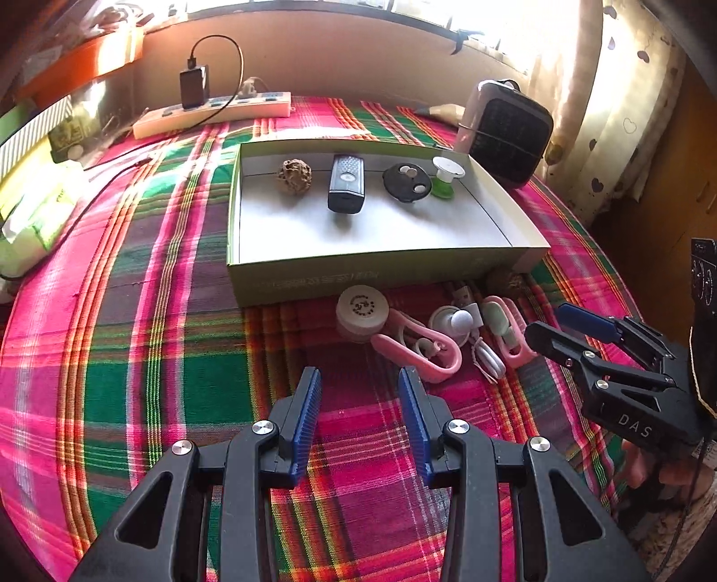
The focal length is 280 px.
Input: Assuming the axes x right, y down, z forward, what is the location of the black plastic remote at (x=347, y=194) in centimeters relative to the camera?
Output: -0.8, -8.0, 19.0
